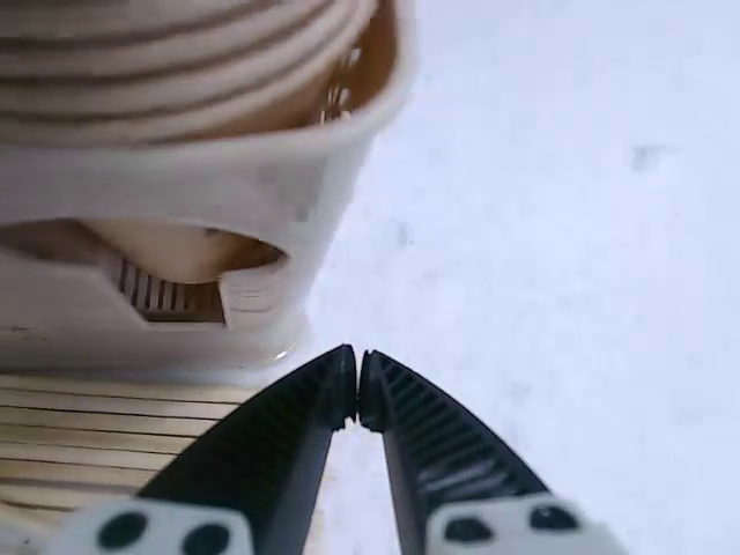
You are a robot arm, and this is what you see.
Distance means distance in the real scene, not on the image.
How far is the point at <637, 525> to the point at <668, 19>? 0.296 metres
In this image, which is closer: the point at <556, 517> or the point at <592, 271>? The point at <556, 517>
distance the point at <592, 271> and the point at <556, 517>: 0.201 metres
